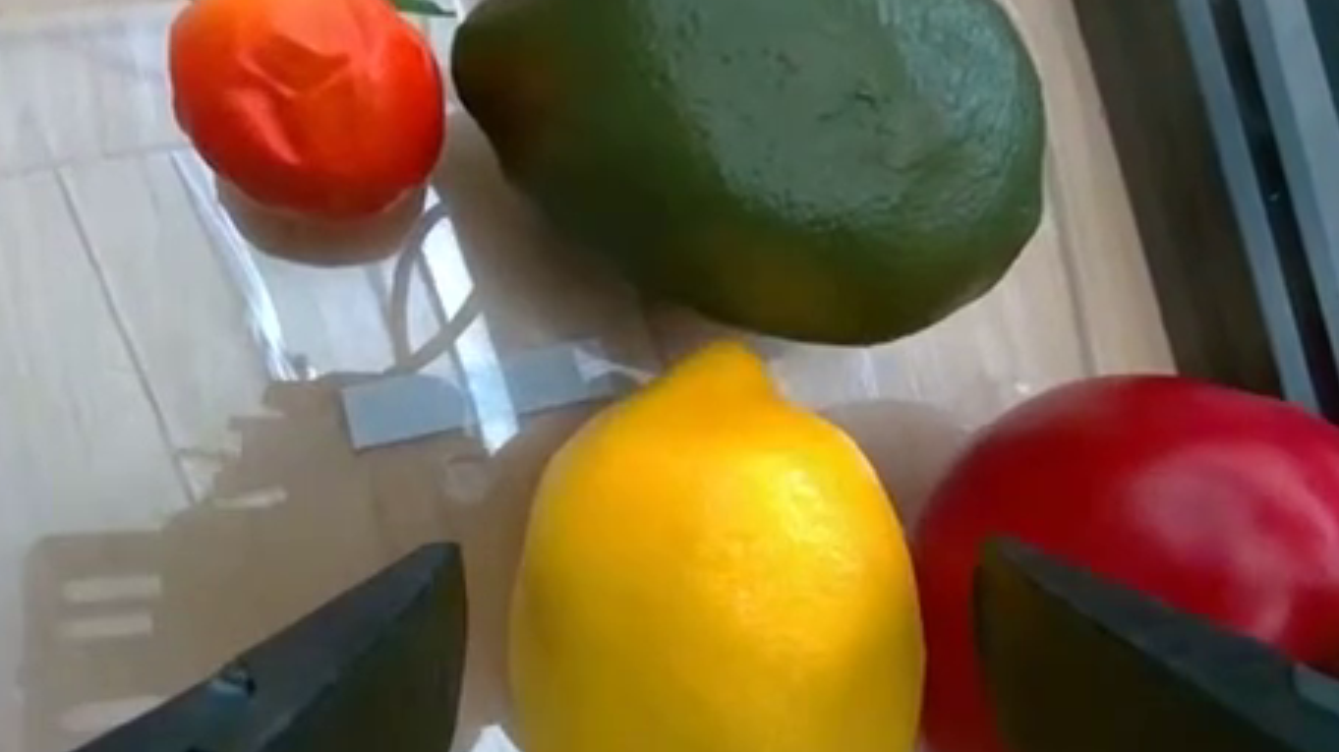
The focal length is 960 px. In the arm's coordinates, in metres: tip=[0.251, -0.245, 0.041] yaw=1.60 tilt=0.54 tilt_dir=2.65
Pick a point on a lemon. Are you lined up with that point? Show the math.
Lemon: at (706, 629)
Where the gripper would land: (705, 603)
Offset right in the picture: about -0.006 m
Offset up in the picture: about -0.002 m
Picture right, in the arm's axes = (cos(yaw), sin(yaw)) = (cos(1.60), sin(1.60)) = (-0.029, 1.000)
Picture up, in the arm's axes = (-sin(yaw), cos(yaw)) = (-1.000, -0.029)
Move = offset right * picture right + offset up * picture up = -0.006 * (-0.029, 1.000) + (-0.002) * (-1.000, -0.029) = (0.002, -0.006) m
New position = tip + move = (0.251, -0.245) + (0.002, -0.006) = (0.253, -0.251) m
Distance to move = sqrt(0.002^2 + (-0.006)^2) = 0.006 m
Lined up (within 0.02 m)? 0.006 < 0.02, so yes
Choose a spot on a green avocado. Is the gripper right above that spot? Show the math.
Green avocado: at (753, 107)
Where the gripper would land: (705, 603)
Offset right in the picture: about 0.002 m
Offset up in the picture: about 0.055 m
Picture right, in the arm's axes = (cos(yaw), sin(yaw)) = (cos(1.60), sin(1.60)) = (-0.029, 1.000)
Picture up, in the arm's axes = (-sin(yaw), cos(yaw)) = (-1.000, -0.029)
Move = offset right * picture right + offset up * picture up = 0.002 * (-0.029, 1.000) + 0.055 * (-1.000, -0.029) = (-0.055, 0.000) m
New position = tip + move = (0.251, -0.245) + (-0.055, 0.000) = (0.196, -0.245) m
Distance to move = sqrt((-0.055)^2 + 0.000^2) = 0.055 m
Lined up (within 0.02 m)? 0.055 >= 0.02, so no
